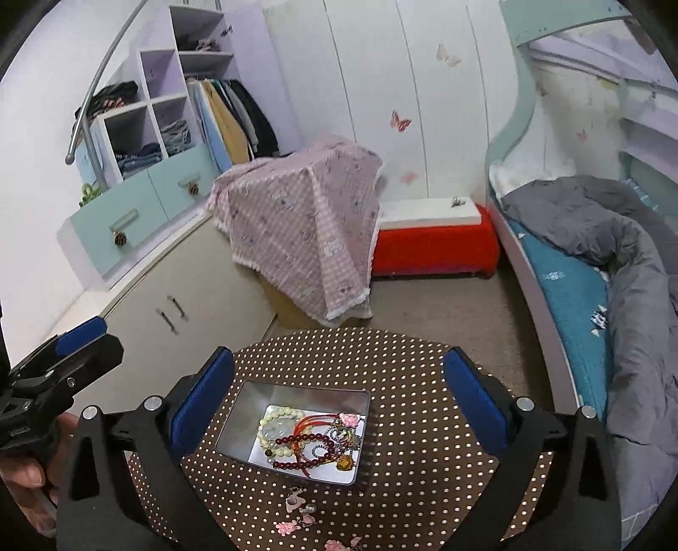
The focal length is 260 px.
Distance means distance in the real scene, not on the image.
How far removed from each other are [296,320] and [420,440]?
117.4 cm

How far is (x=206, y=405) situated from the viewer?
7.8cm

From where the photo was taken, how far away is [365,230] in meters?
1.281

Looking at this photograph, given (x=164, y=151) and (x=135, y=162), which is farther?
(x=164, y=151)

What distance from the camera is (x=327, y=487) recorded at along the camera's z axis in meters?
0.205

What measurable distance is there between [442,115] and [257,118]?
1.030 m

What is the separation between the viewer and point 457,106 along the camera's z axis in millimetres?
1112

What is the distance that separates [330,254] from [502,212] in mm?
928

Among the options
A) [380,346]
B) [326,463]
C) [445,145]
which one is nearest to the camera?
[326,463]

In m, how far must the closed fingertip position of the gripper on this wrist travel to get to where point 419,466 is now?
0.189

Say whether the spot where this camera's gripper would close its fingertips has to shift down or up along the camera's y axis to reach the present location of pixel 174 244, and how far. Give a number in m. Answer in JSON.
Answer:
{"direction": "up", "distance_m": 0.152}

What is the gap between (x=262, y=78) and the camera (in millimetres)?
1165

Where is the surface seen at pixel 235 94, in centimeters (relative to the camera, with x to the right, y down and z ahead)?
(-54.5, -97.2, 106.7)

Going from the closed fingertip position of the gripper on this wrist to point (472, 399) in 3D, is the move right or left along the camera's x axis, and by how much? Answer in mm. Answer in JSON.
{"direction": "right", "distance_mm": 48}

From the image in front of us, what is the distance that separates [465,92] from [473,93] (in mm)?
53

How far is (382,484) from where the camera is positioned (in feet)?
0.646

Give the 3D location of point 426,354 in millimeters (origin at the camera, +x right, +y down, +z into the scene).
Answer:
(113, 99, 312)

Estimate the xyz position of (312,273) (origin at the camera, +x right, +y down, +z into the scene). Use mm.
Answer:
(-102, -13, 1070)

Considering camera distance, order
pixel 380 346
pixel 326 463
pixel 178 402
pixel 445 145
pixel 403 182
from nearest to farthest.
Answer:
pixel 178 402 → pixel 326 463 → pixel 380 346 → pixel 445 145 → pixel 403 182

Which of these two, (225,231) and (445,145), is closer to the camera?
(225,231)

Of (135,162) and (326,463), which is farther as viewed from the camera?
(135,162)

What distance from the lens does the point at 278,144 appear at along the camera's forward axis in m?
1.405

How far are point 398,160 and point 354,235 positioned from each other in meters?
0.640

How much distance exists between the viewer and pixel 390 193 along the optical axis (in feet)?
5.087

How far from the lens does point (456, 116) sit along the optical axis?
114.9 centimetres

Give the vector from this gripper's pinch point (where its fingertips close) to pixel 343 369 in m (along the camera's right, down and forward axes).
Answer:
(0.007, 0.085, 0.200)

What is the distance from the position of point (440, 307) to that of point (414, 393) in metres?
1.118
